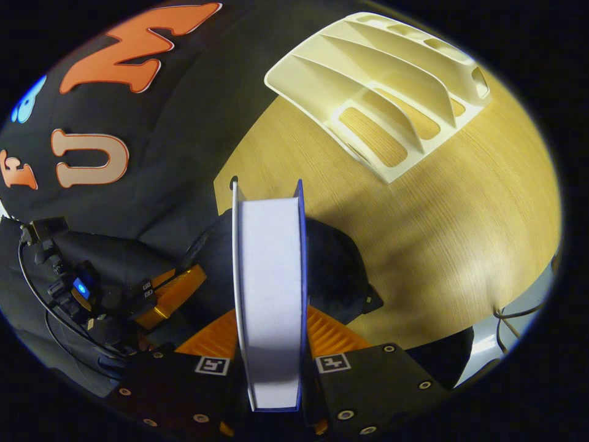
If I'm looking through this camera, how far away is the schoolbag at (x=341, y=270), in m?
Approx. 0.304 metres
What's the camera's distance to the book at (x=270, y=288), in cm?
Approx. 9.2 centimetres
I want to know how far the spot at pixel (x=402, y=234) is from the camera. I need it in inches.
Approx. 10.6 inches
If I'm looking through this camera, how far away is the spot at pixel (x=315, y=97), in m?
Approx. 0.311 metres
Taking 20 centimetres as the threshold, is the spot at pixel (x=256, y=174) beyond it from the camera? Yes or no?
Yes
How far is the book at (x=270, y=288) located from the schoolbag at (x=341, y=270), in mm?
Approx. 234 millimetres
